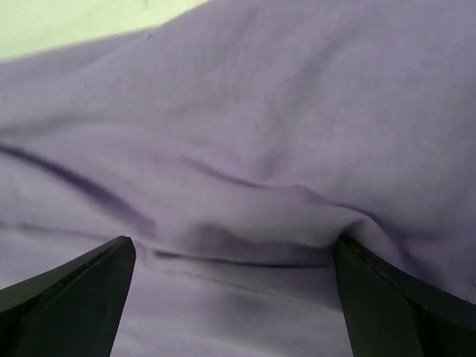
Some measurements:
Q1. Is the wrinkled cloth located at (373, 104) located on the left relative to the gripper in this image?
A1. No.

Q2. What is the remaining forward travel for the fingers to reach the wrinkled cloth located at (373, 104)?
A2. 2.9 cm.

